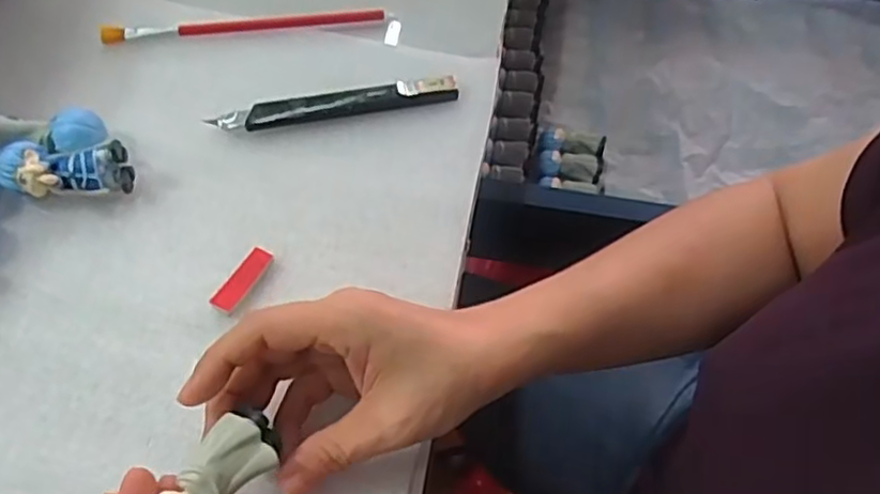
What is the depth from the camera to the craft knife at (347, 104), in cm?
40.5
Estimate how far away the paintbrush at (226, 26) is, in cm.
43.8
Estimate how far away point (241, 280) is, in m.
0.353
